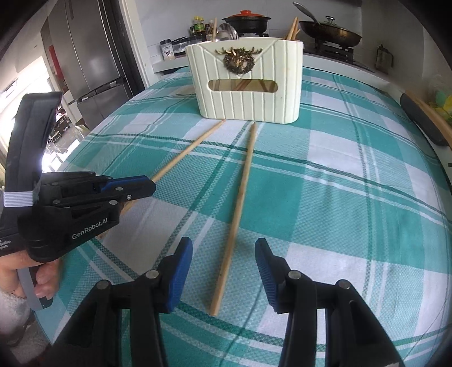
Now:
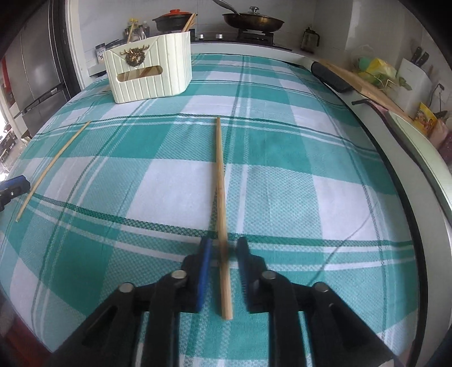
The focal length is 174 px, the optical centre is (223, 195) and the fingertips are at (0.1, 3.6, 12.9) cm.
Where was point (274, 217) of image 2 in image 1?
[394, 324]
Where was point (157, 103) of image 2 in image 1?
[267, 132]
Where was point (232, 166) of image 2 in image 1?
[375, 264]
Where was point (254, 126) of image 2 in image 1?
[387, 199]
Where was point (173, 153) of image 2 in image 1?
[315, 236]
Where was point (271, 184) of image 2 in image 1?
[401, 287]
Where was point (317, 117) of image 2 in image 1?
[425, 181]
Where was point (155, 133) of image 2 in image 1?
[283, 192]
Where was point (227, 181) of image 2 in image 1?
[371, 286]
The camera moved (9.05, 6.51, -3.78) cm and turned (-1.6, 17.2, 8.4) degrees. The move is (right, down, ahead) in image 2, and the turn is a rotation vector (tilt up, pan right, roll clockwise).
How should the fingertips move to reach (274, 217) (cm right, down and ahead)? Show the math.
Match in image 1: (394, 324)
Lens distortion: too large to triangulate
Depth ≈ 13.5 cm
Right of the camera ≈ 4.1 cm
Down from the camera ≈ 1.8 cm
From the fingertips = (right, down, depth) − fingertips = (4.1, 1.8, 13.5) − (0.1, 3.6, 12.9) = (4.0, -1.8, 0.6) cm
Would the fingertips close on that exact spot? maybe
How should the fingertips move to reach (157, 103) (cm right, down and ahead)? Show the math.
Match in image 1: (267, 132)
Lens distortion: too large to triangulate
Depth ≈ 24.6 cm
Right of the camera ≈ -10.9 cm
Down from the camera ≈ -15.3 cm
From the fingertips = (right, down, depth) − fingertips = (-10.9, -15.3, 24.6) − (0.1, 3.6, 12.9) = (-11.0, -18.9, 11.7) cm
Would the fingertips close on that exact spot? no
